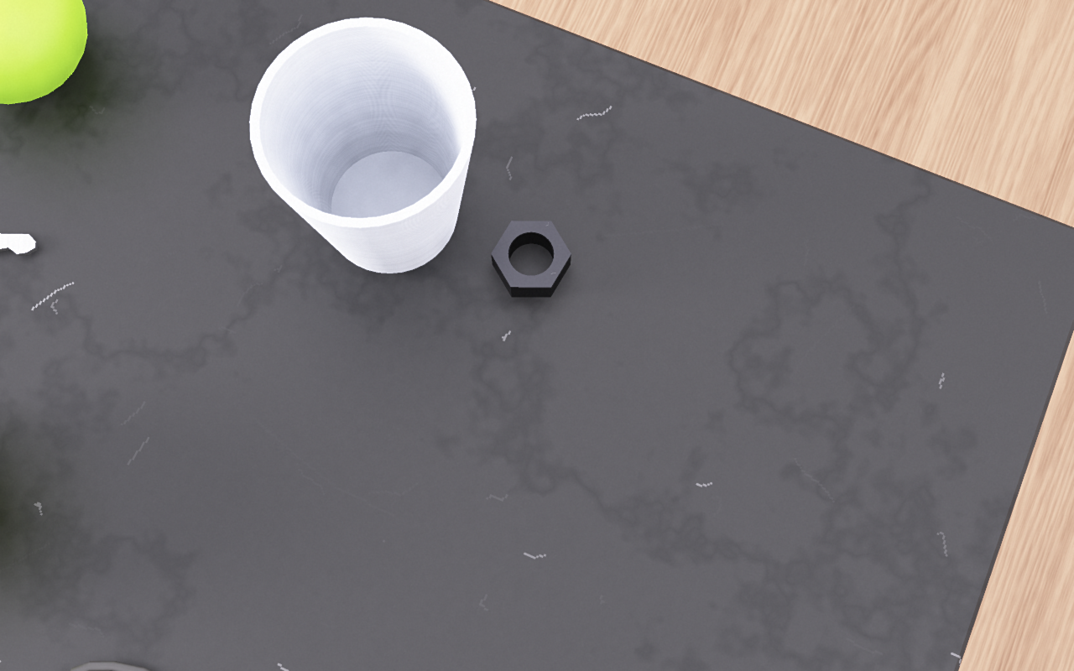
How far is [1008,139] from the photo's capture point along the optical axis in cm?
132.0

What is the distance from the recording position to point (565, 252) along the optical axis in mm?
487

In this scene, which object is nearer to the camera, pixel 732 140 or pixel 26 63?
pixel 26 63

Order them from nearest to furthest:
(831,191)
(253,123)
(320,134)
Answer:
(253,123) < (320,134) < (831,191)

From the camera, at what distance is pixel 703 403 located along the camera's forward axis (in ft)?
1.597

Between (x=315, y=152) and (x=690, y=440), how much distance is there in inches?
6.77

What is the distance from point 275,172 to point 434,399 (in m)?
0.108

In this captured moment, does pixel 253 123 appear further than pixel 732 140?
No

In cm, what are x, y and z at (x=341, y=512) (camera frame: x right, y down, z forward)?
(-7.0, 6.4, 47.7)

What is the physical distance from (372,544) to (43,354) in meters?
0.143

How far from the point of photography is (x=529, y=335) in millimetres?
493

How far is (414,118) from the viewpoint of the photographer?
48.1 cm

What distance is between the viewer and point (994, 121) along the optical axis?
132.5 centimetres

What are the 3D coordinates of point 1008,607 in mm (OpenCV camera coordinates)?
(431, 248, 1205)

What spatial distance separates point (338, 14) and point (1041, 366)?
30.3 cm

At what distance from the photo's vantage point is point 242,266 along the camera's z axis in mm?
500

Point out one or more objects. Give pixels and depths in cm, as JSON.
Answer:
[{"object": "nut", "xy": [531, 236], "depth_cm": 49.4}]

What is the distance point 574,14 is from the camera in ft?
4.447
